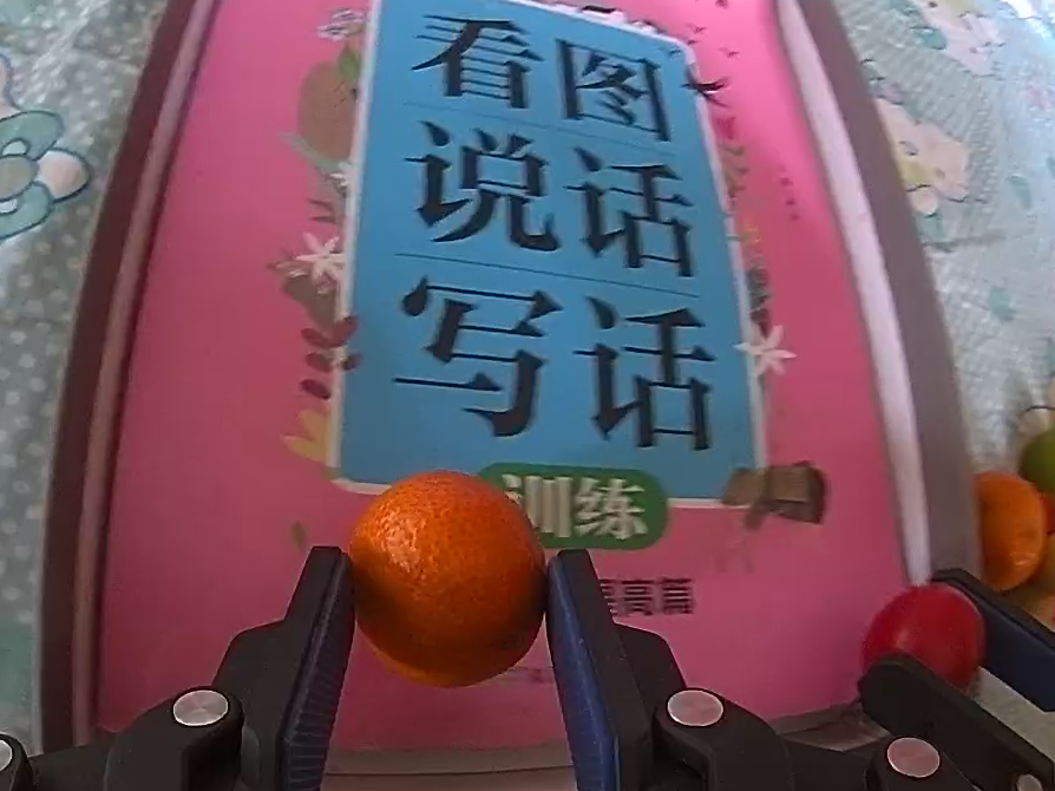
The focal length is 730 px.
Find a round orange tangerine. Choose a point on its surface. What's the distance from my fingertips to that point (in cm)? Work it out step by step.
Where the fingertips would meet: pixel (455, 572), depth ≈ 13.1 cm
Round orange tangerine: pixel (449, 575), depth ≈ 11.3 cm
Forward = object depth - fingertip depth = 11.3 - 13.1 = -1.8 cm
Right of the fingertips ≈ -0.1 cm
Down from the fingertips ≈ -0.4 cm
Straight-line distance = √(forward² + right² + down²) = √((-1.8)² + (-0.1)² + (-0.4)²) = 1.8 cm
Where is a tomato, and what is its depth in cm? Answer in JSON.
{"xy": [921, 632], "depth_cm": 13.8}
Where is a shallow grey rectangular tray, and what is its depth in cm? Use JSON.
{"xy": [862, 189], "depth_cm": 21.8}
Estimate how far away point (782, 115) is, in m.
0.238
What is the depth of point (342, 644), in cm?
10.5
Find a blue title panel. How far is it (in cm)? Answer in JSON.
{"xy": [543, 236], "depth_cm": 19.0}
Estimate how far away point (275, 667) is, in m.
0.085
